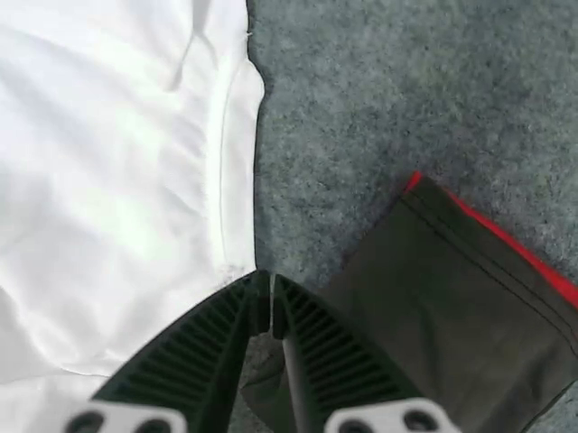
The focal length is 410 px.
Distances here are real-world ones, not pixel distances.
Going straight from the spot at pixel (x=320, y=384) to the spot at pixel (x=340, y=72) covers 7.5 inches.
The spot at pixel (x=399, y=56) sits 9.3 inches from the camera.
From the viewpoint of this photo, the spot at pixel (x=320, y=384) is 3.4 inches away.
